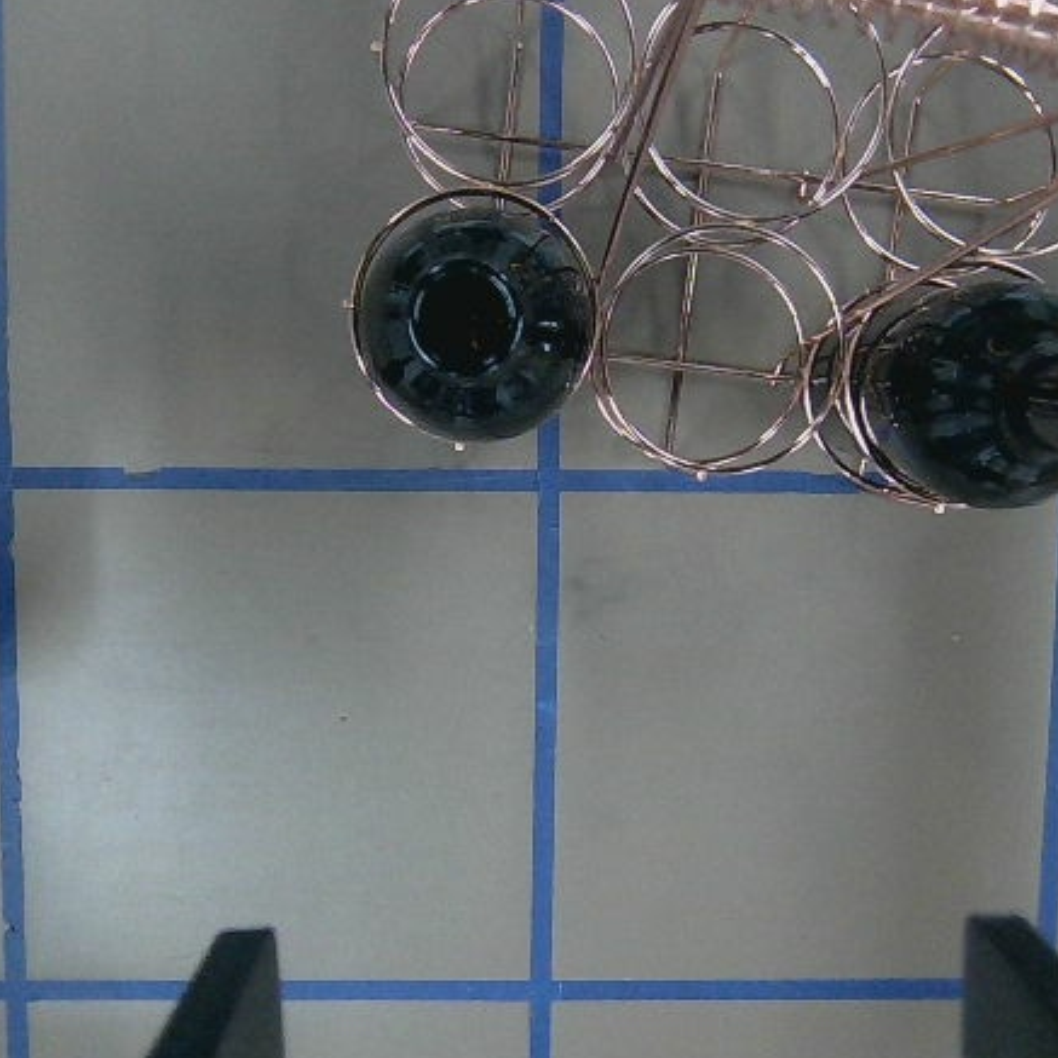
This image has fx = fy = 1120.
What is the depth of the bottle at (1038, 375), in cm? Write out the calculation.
True size ≈ 6.3 cm
Edges: (1025, 285), (1057, 491)
Apparent size = √((1057 − 1025)² + (491 − 285)²) = 208 px
Depth = focal length × true size / apparent size = 1120 × 6.3 / 208 = 33.9 cm
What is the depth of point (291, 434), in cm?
49.9
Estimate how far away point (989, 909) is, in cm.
52.4
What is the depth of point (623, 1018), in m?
0.526
